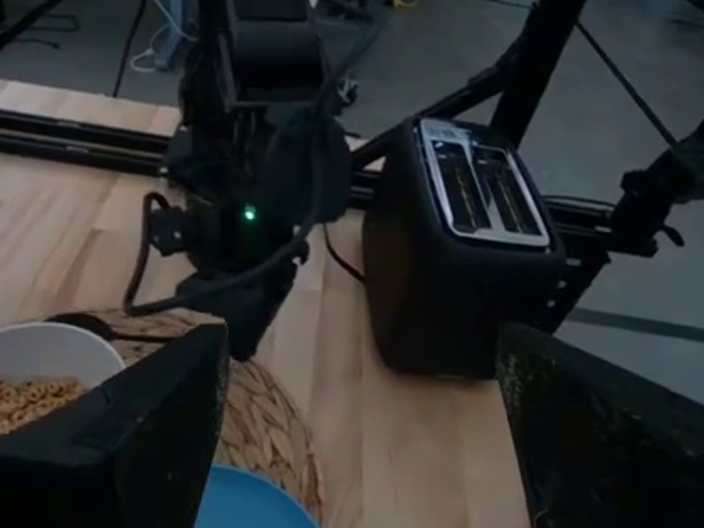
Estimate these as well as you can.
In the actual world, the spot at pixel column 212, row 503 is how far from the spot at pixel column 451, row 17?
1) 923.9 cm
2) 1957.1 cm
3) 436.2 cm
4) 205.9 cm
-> 3)
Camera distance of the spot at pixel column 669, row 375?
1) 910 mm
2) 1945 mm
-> 2)
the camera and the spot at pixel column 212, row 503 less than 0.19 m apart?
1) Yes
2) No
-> 2)
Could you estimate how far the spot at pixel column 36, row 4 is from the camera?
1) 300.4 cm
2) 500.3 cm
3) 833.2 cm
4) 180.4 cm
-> 1)
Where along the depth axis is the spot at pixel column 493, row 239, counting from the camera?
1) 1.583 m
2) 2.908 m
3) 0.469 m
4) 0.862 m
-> 3)
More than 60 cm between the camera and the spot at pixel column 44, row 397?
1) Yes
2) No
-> 2)
